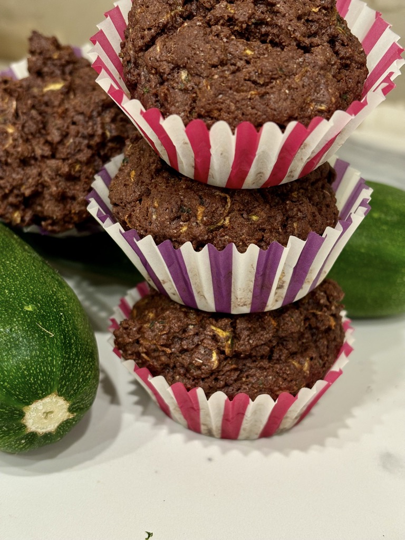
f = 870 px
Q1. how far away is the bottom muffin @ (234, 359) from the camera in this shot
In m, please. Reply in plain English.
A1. The camera is 0.233 meters from the bottom muffin @ (234, 359).

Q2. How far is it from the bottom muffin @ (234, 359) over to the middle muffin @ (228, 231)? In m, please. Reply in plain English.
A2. Around 0.038 meters.

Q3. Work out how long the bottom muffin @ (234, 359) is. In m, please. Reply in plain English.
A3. 0.062 meters.

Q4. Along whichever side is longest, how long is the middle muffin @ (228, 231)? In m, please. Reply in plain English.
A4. Roughly 0.065 meters at its longest.

